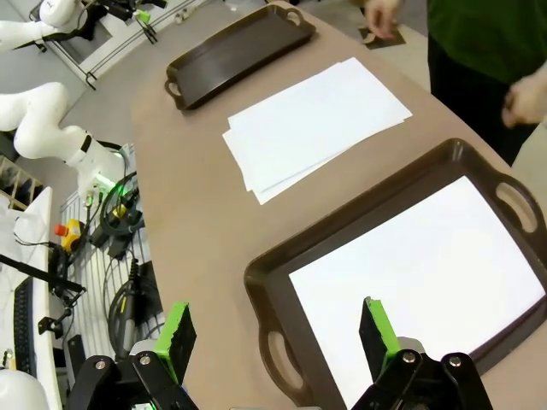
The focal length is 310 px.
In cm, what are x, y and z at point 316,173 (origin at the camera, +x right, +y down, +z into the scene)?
(6.8, -6.4, 49.3)

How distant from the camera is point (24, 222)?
3.231 feet

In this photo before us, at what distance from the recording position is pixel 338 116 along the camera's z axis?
53.0 centimetres

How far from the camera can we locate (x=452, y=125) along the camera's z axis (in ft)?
1.437

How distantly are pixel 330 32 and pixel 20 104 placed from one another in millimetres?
861

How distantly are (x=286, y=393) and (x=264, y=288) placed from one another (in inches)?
5.99

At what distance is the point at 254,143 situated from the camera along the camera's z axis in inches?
22.69

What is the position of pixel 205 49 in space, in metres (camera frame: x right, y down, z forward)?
(-0.209, -0.494, 0.824)

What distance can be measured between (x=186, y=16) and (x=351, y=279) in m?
4.521

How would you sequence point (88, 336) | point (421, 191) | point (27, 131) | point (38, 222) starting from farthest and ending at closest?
point (38, 222) → point (88, 336) → point (27, 131) → point (421, 191)

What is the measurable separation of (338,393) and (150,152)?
0.649m

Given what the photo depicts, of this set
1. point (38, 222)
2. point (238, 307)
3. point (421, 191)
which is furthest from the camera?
point (38, 222)

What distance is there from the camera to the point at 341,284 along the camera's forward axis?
1.289ft

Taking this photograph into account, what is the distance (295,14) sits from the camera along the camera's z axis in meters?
0.741

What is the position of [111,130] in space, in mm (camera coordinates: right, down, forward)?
(-1699, -870, 2825)

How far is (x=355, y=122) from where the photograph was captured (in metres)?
0.512

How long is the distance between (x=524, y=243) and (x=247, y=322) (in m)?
0.404

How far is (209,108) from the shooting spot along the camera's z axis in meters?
0.690

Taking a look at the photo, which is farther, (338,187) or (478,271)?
(338,187)

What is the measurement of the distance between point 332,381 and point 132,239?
0.660 m

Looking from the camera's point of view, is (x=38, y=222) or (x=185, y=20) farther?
(x=185, y=20)

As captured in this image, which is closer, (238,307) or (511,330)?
(511,330)

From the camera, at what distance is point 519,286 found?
29.6 cm
